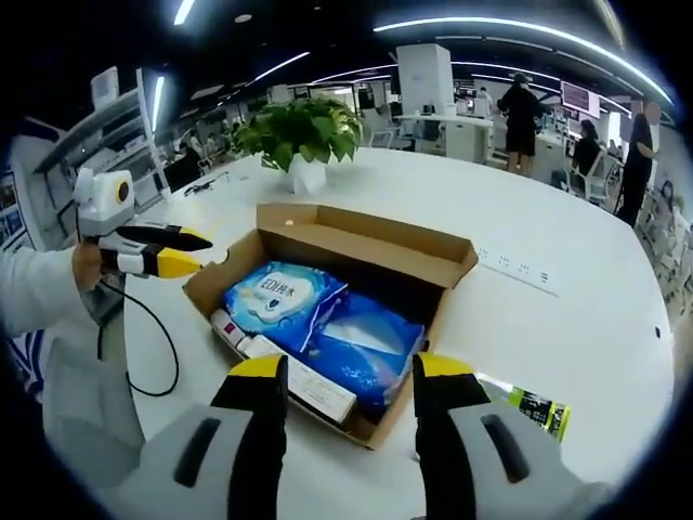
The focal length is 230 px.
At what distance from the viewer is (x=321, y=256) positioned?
27.8 cm

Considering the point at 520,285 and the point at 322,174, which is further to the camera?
the point at 322,174

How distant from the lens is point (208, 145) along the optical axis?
15.622ft

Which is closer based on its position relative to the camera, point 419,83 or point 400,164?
point 400,164

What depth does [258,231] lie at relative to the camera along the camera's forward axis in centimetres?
33.8

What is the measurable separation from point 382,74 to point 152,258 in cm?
635.6

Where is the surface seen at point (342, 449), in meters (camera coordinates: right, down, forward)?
(-0.005, 0.185, 0.161)

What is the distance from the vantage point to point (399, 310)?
0.764 ft

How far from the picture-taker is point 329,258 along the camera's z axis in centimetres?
27.1

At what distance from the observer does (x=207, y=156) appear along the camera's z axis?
15.071 ft

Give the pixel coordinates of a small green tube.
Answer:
[537, 410]

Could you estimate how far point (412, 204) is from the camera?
523mm

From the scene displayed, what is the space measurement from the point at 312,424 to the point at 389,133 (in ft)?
10.287

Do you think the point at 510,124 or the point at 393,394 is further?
the point at 510,124

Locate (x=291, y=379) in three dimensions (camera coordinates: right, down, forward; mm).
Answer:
(-47, 105, 169)

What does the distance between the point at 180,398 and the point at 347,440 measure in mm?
228

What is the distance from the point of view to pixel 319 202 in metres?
0.599

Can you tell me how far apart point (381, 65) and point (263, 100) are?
3361 millimetres
